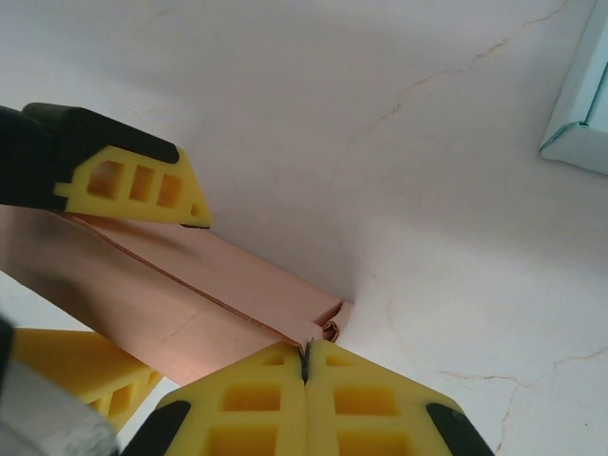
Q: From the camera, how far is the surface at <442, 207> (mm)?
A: roughly 206 millimeters
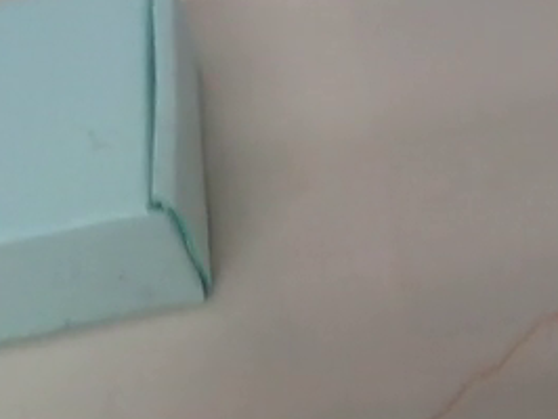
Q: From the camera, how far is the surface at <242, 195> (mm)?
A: roughly 271 millimeters
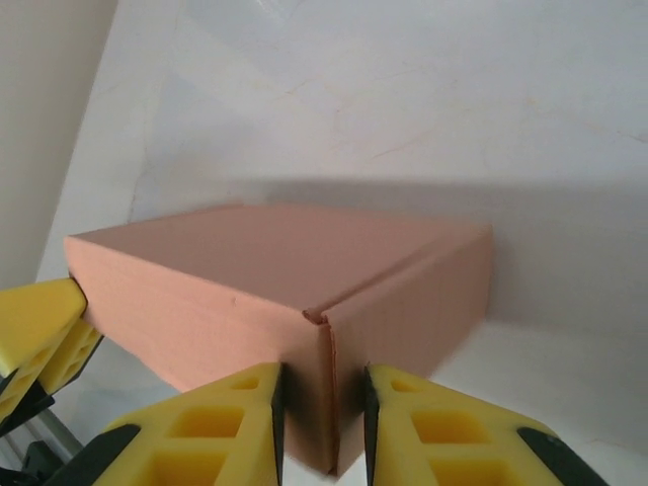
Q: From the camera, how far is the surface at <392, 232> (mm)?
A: roughly 156 millimeters
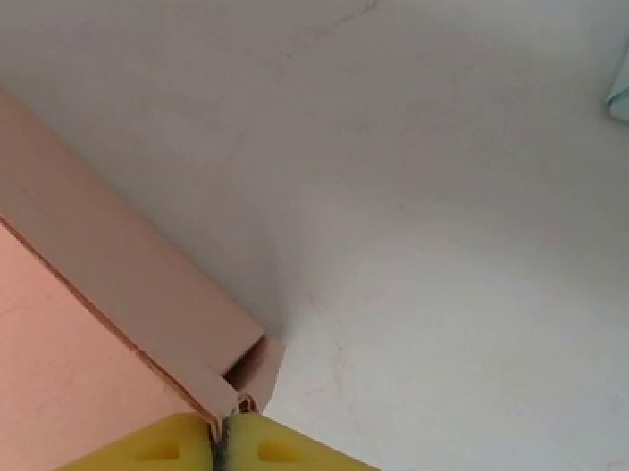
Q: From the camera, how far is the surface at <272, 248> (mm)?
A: roughly 226 millimeters
